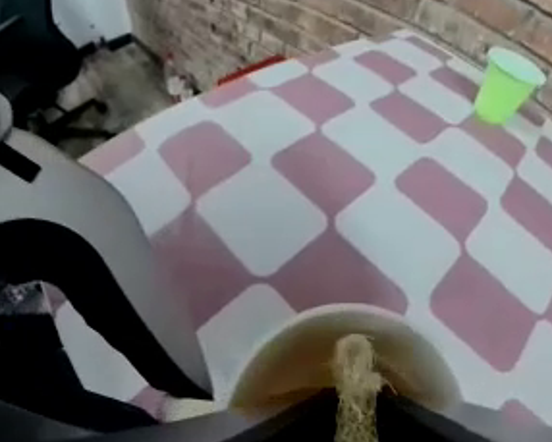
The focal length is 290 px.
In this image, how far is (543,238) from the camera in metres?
0.204

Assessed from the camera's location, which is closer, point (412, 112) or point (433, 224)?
point (433, 224)

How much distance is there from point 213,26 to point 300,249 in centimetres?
113.3

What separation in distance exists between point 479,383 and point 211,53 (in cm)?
134.5

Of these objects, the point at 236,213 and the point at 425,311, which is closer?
the point at 425,311

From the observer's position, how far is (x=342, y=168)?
0.259 meters

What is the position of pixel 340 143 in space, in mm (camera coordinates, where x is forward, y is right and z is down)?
(278, 61, -76)

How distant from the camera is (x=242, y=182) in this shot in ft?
0.846

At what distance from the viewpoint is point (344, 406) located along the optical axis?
3.78 inches

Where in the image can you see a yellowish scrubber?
(356,425)

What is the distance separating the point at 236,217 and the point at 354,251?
0.097m

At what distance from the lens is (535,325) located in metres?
0.163

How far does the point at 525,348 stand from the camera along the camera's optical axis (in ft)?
0.510

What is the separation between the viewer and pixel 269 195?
24.8 centimetres

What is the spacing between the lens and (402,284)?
0.643 feet

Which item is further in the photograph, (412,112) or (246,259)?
(412,112)

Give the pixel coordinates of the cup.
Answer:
(315, 350)

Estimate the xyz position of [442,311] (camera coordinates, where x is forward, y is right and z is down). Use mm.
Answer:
(181, 119, 66)

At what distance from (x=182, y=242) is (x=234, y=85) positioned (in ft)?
0.672
